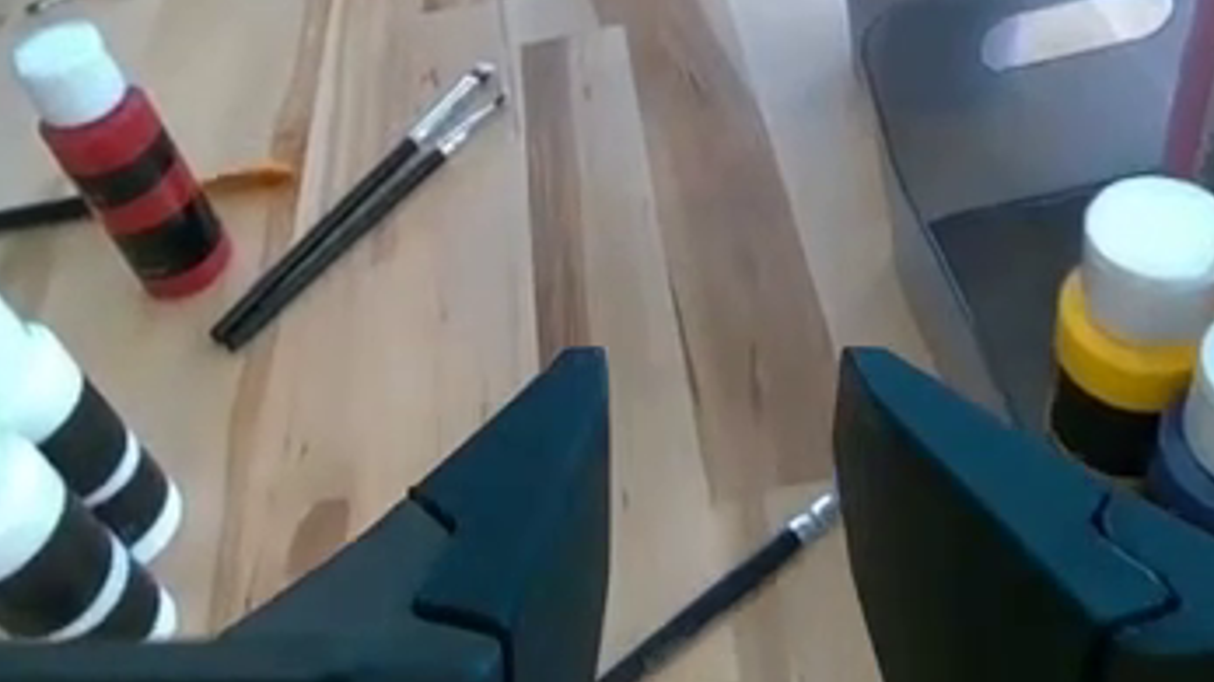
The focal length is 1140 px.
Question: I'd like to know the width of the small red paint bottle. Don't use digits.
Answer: Three centimetres.

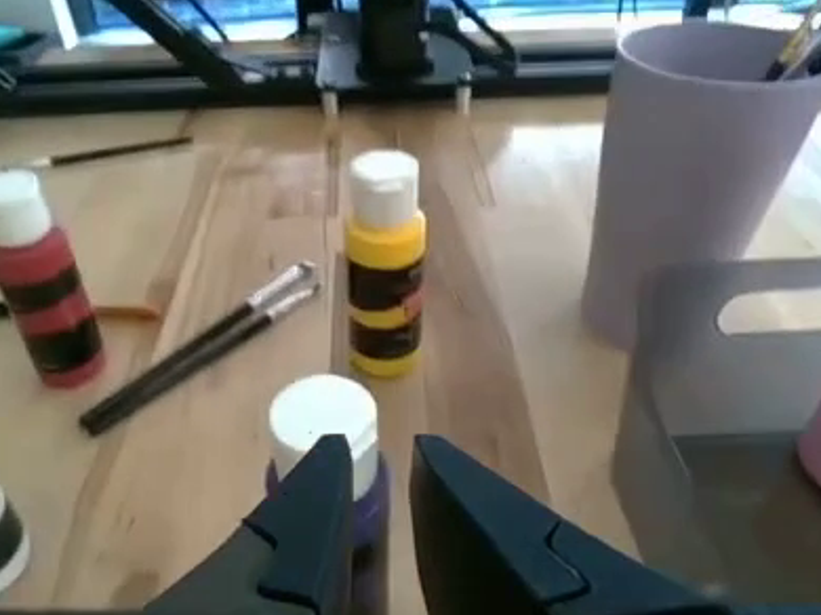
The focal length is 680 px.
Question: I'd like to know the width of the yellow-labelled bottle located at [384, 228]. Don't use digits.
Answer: Three centimetres.

